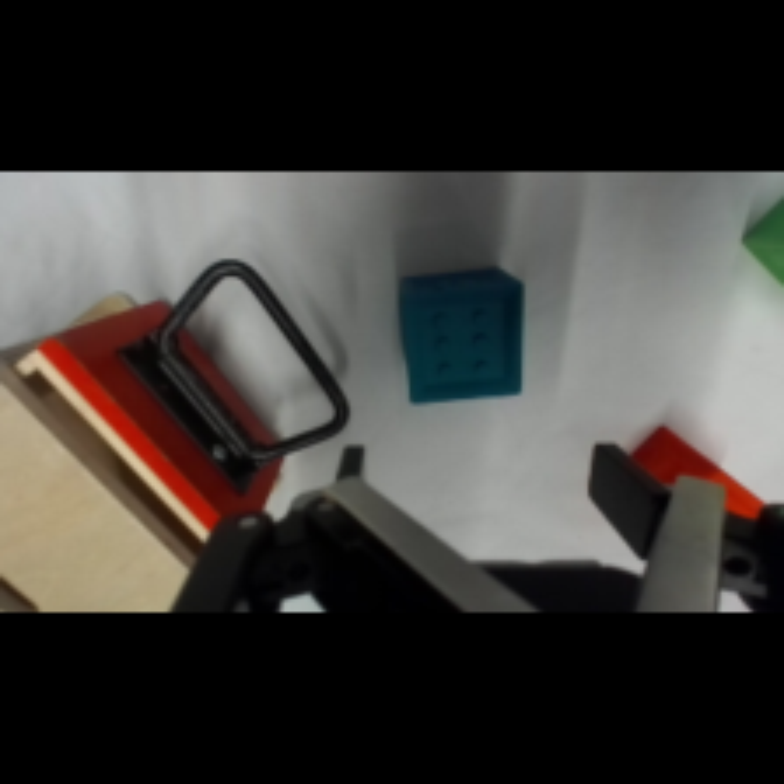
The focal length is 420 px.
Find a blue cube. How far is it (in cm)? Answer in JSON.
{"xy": [463, 334], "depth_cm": 20.1}
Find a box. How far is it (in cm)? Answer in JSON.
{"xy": [78, 481], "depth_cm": 16.5}
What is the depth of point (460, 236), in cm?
22.8
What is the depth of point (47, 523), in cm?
17.1
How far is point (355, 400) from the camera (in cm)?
26.4
